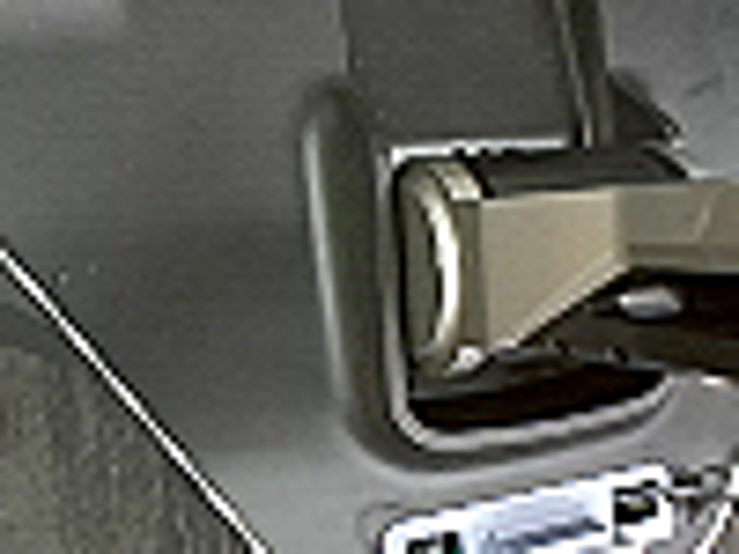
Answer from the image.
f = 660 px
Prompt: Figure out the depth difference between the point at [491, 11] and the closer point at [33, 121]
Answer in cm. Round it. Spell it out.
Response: Fourteen centimetres

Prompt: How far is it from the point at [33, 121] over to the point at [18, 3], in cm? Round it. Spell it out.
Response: Six centimetres

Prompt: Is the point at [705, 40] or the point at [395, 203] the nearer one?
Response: The point at [395, 203]

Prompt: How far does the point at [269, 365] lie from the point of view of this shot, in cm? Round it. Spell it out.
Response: Thirty-nine centimetres

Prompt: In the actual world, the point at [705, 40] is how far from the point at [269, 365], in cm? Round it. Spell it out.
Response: Forty centimetres

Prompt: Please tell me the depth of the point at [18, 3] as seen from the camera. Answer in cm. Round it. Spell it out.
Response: Thirty-six centimetres

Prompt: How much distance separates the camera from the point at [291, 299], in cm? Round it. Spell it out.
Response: Thirty-nine centimetres

